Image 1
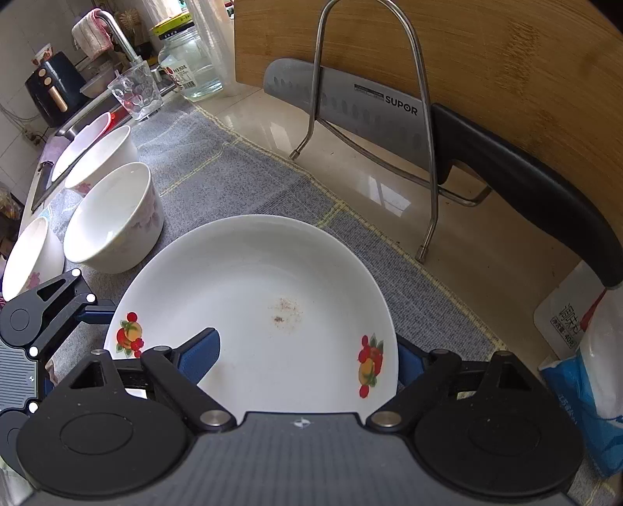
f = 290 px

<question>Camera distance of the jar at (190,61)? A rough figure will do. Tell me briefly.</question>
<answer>About 32 cm from the camera.</answer>
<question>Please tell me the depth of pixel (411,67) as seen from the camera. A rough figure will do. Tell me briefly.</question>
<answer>About 12 cm from the camera.</answer>
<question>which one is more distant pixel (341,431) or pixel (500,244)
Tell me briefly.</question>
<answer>Pixel (500,244) is further away.</answer>
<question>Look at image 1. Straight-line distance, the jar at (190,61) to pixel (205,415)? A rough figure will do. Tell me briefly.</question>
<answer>About 45 cm.</answer>
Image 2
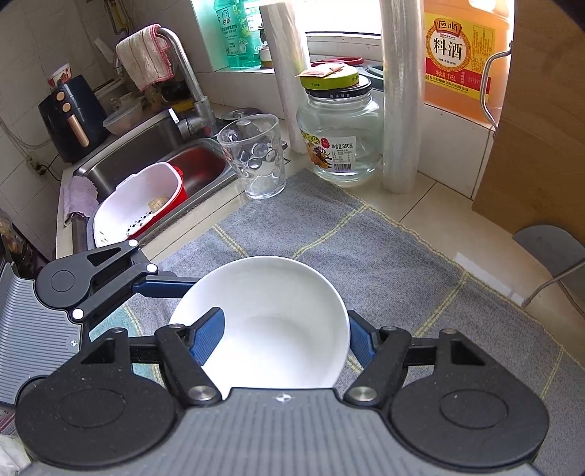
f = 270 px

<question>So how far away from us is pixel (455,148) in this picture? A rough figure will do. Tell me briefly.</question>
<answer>Roughly 27 cm from the viewpoint.</answer>
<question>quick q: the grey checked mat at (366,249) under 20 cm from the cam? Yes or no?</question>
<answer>no</answer>
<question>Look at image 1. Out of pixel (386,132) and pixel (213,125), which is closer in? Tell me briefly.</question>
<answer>pixel (386,132)</answer>
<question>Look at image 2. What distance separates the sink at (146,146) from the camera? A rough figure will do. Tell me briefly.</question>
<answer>Depth: 79 cm.</answer>
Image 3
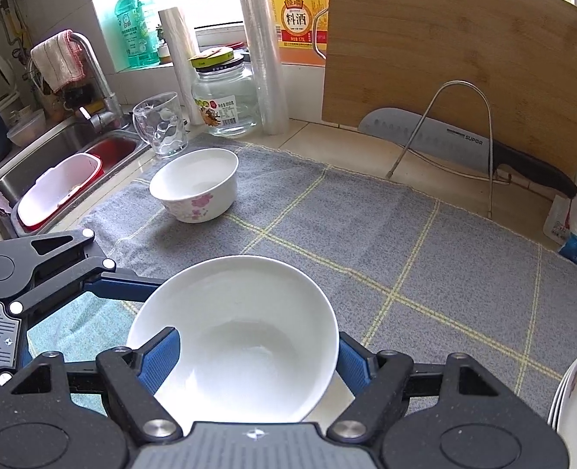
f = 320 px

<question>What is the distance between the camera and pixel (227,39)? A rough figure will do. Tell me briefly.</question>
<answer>63 cm or so.</answer>
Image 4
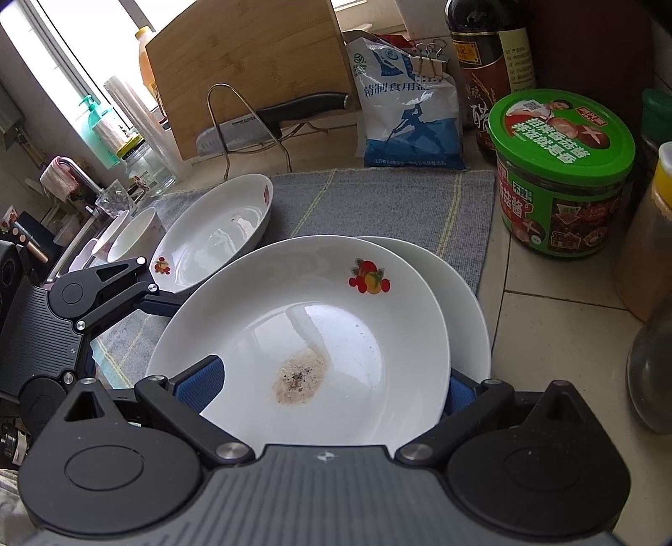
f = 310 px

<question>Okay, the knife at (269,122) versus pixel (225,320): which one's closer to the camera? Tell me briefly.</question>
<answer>Pixel (225,320) is in front.</answer>
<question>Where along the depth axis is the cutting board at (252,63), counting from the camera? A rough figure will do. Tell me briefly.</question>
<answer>It's 32 cm away.</answer>
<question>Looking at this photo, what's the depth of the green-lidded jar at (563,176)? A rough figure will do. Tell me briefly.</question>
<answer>Roughly 12 cm.</answer>
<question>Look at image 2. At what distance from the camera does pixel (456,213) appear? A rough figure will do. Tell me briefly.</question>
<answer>Estimated at 29 cm.</answer>
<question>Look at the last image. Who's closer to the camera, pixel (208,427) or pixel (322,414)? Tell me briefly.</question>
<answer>Pixel (208,427).</answer>
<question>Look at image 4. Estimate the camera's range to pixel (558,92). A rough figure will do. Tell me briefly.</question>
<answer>Roughly 14 cm from the viewpoint.</answer>
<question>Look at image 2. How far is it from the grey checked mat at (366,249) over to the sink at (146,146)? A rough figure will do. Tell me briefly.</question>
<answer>I get 83 cm.</answer>
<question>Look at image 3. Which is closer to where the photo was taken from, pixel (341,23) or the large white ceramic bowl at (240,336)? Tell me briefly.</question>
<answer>It looks like the large white ceramic bowl at (240,336) is nearer.</answer>
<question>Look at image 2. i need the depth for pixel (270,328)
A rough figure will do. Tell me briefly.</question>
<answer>It's roughly 15 cm from the lens.</answer>
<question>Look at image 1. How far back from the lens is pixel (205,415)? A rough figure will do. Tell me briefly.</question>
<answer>Roughly 6 cm.</answer>
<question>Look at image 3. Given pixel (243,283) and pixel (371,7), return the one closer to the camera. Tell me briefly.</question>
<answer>Pixel (243,283), it seems.</answer>
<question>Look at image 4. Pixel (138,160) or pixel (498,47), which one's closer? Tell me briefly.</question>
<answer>Pixel (498,47) is closer to the camera.</answer>
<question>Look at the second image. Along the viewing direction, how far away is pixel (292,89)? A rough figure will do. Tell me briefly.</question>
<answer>Approximately 33 cm.</answer>
